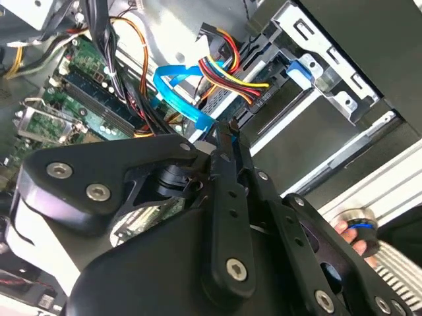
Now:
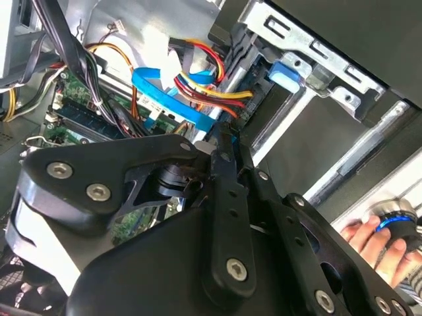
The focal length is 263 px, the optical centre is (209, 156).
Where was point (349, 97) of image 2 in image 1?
[348, 101]
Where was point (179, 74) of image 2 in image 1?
[205, 57]
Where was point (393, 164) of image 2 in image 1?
[375, 164]
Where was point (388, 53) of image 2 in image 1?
[388, 68]
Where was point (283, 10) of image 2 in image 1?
[312, 16]
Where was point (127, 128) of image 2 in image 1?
[135, 104]
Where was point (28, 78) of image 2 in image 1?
[47, 37]
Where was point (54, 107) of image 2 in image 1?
[61, 72]
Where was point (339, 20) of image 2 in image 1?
[355, 33]
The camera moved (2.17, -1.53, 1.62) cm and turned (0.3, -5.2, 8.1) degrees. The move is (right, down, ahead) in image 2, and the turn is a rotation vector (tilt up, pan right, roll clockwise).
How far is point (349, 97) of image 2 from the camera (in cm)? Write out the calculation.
Match in image 1: (348, 101)
Lens distortion: small
Without the rotation = (348, 101) rotated by (-0.3, 5.2, -8.1) degrees = (370, 78)
Disparity in x = 370 − 349 = 21 px
Pixels from centre = 370 − 209 = 161 px
Depth = (focal length × move right − pixels from centre × move ahead) ÷ disparity = (263 × 2.17 − 161 × 1.62) ÷ 21 = (570.71 − 260.82) ÷ 21 = 309.89 ÷ 21 = 14.8 cm
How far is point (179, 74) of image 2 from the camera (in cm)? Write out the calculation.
Match in image 1: (205, 57)
Lens distortion: small
Without the rotation = (205, 57) rotated by (-0.3, 5.2, -8.1) degrees = (215, 58)
Disparity in x = 215 − 179 = 36 px
Pixels from centre = 215 − 209 = 6 px
Depth = (focal length × move right − pixels from centre × move ahead) ÷ disparity = (263 × 2.17 − 6 × 1.62) ÷ 36 = (570.71 − 9.72) ÷ 36 = 560.99 ÷ 36 = 15.6 cm
